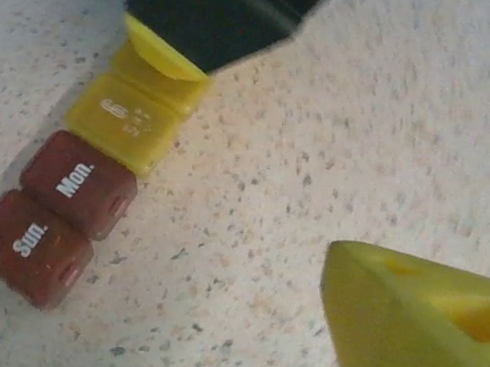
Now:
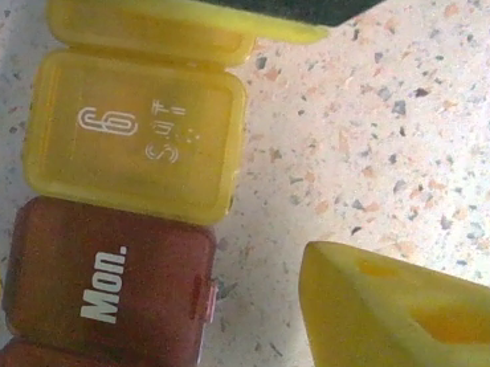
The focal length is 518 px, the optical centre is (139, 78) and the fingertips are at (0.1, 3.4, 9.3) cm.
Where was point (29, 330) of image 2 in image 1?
[28, 186]
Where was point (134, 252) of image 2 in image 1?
[96, 170]
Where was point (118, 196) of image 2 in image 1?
[102, 142]
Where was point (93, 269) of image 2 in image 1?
[73, 170]
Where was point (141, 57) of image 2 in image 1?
[140, 89]
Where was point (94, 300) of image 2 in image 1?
[66, 183]
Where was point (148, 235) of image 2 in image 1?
[107, 164]
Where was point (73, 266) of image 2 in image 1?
[64, 165]
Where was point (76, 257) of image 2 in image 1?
[68, 161]
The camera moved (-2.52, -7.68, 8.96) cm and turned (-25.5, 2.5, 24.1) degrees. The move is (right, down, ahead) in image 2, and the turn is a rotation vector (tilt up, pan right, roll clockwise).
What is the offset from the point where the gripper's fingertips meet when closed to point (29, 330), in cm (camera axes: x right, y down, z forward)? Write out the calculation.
Same point in image 1: (28, 186)
Lens distortion: small
Corrected for the turn = (28, 186) rotated by (25.5, -2.5, -24.1) degrees = (11, 0)
Shift in y = 0 - 330 = -330 px
Pixels from centre = 0 - 78 = -78 px
Depth = (focal length * move down - pixels from centre * move ahead) / shift = (518 * (-7.68) - (-78) * 8.96) / (-330) = (-3978.24 - (-698.88)) / (-330) = -3279.36 / (-330) = 9.9 cm
Right of the camera = (x - centre x) * depth / focal length = (29 - 139) * 9.9 / 518 = -2.1 cm
Down from the camera = (y - centre y) * depth / focal length = (330 - 78) * 9.9 / 518 = 4.8 cm
Offset = (right, down, depth) - fingertips = (-2.1, 4.8, 9.9) - (0.1, 3.4, 9.3) = (-2.2, 1.4, 0.6) cm
Between the fingers? maybe
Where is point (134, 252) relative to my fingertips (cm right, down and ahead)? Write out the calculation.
Same point in image 1: (96, 170)
Lens distortion: small
Corrected for the turn = (96, 170) rotated by (25.5, -2.5, -24.1) degrees = (66, -43)
Shift in y = -43 - 252 = -295 px
Pixels from centre = -43 - 78 = -121 px
Depth = (focal length * move down - pixels from centre * move ahead) / shift = (518 * (-7.68) - (-121) * 8.96) / (-295) = (-3978.24 - (-1084.16)) / (-295) = -2894.08 / (-295) = 9.8 cm
Right of the camera = (x - centre x) * depth / focal length = (134 - 139) * 9.8 / 518 = -0.1 cm
Down from the camera = (y - centre y) * depth / focal length = (252 - 78) * 9.8 / 518 = 3.3 cm
Offset = (right, down, depth) - fingertips = (-0.1, 3.3, 9.8) - (0.1, 3.4, 9.3) = (-0.2, -0.1, 0.5) cm
Between the fingers? maybe
